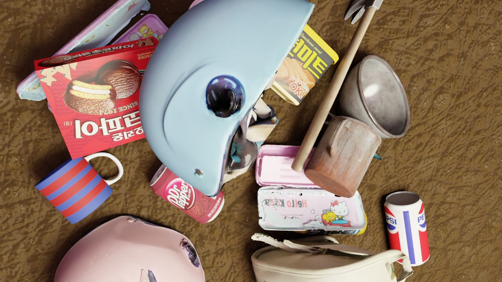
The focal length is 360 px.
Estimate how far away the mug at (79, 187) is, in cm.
54.9
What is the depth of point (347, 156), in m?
0.524
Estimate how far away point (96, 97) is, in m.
0.480
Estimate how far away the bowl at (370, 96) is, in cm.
61.7
